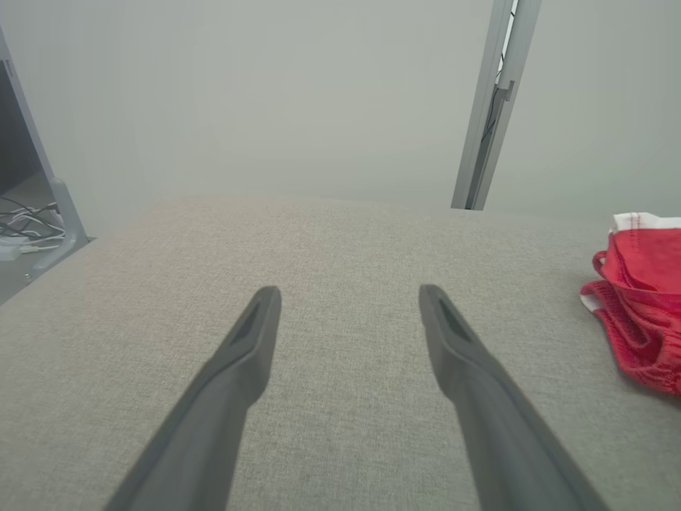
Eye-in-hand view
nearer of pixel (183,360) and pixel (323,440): pixel (323,440)
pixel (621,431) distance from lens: 17.9 cm
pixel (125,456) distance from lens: 17.4 cm
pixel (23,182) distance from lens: 143.1 cm
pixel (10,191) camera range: 135.9 cm
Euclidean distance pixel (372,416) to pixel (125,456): 12.9 cm
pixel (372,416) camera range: 18.9 cm
